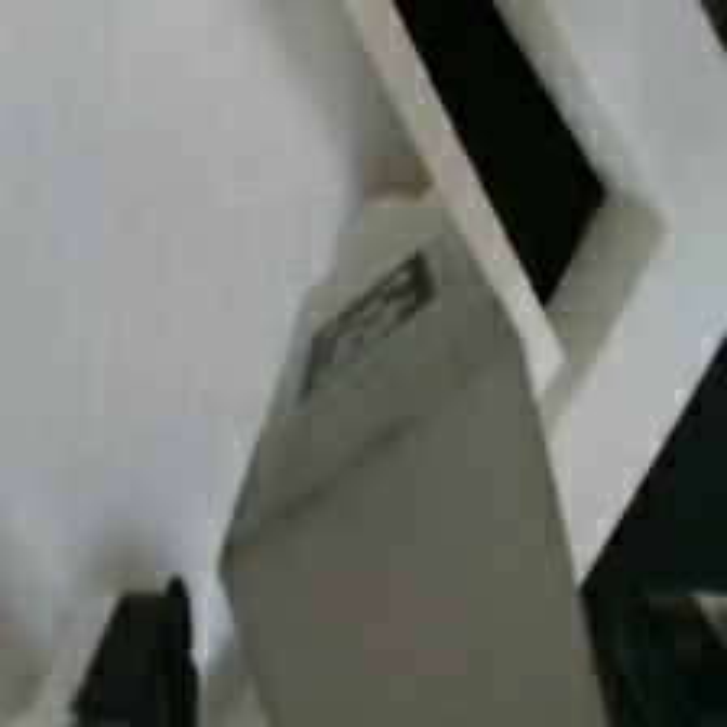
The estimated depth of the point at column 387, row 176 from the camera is 131 mm.
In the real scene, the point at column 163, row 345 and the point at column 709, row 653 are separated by 125 mm, point to point.
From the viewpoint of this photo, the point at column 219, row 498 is 145 mm away.
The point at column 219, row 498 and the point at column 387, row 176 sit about 69 mm from each other.
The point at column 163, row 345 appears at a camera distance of 138 mm.
